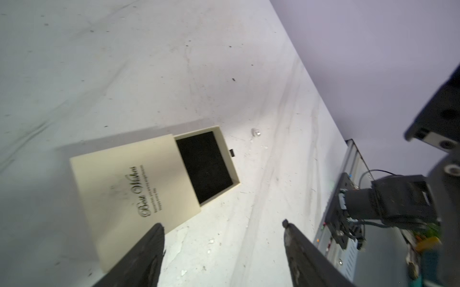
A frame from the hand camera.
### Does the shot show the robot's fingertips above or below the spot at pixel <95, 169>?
below

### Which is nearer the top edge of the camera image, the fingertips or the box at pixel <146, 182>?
the box at pixel <146, 182>

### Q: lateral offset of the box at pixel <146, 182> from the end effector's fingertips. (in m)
left 0.069 meters

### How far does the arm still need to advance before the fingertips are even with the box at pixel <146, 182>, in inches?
1.8 inches

